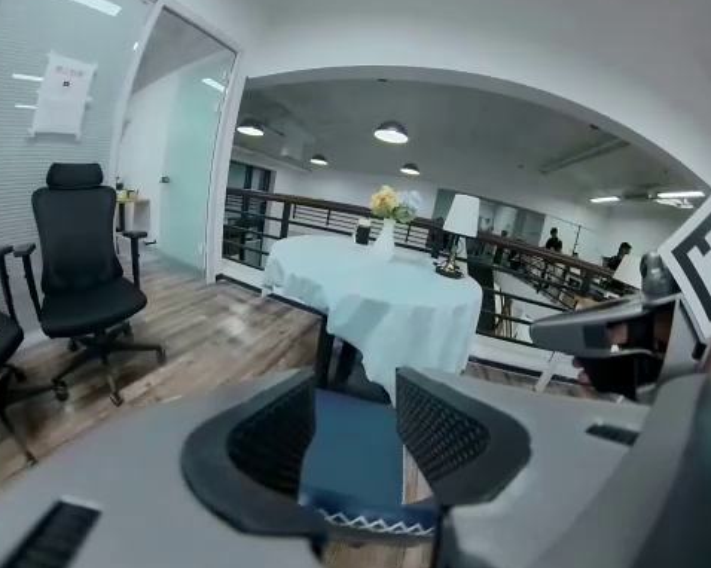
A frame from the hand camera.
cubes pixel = cubes not found
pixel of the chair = (353, 458)
